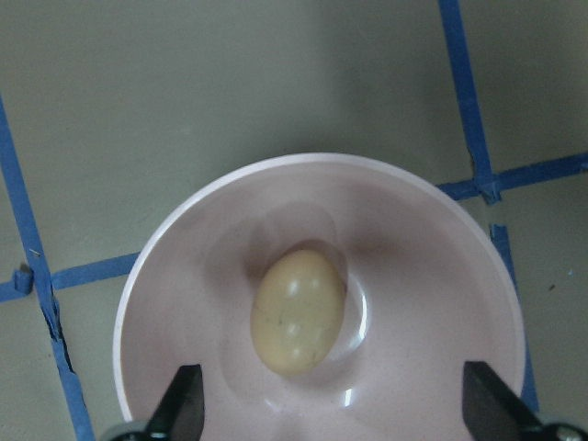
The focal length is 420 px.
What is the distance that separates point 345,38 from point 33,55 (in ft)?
0.518

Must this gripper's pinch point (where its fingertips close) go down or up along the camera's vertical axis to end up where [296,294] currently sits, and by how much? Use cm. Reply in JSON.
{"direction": "up", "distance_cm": 2.5}

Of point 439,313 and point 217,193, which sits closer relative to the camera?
point 217,193

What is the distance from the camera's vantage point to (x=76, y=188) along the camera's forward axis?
0.220 metres

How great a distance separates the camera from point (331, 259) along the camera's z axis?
21.1 cm

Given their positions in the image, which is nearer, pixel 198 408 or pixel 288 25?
pixel 198 408

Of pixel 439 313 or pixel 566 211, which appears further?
pixel 566 211

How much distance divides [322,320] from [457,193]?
9.7cm

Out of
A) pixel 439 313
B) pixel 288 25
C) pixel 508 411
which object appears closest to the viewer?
pixel 508 411

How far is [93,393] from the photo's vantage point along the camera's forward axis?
0.749ft

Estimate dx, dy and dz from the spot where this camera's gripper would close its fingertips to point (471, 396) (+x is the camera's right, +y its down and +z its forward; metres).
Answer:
(0.045, -0.001, -0.022)

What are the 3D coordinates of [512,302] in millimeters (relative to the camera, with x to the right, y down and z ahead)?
(78, 30, 156)

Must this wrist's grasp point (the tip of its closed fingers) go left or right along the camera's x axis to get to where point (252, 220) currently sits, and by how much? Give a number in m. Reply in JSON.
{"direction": "left", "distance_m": 0.033}

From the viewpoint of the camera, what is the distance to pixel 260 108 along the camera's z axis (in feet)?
0.708

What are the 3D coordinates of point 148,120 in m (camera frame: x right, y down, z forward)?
(-0.076, -0.050, 0.217)

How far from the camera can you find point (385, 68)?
21.4 centimetres

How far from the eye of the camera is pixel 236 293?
0.694 ft

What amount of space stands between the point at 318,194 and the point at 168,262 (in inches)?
2.71

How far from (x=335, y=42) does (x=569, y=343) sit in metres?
0.199

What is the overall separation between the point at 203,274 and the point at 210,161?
59mm

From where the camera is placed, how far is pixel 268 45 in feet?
0.699

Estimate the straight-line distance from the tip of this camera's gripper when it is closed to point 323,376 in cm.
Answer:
5.9

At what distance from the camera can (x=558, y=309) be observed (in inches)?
8.80

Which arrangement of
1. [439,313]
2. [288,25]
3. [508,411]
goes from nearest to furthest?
[508,411] < [439,313] < [288,25]

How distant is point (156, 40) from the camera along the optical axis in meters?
0.213

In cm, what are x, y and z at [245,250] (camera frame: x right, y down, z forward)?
(-2.6, 1.5, 20.8)

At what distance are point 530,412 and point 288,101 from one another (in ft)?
0.542
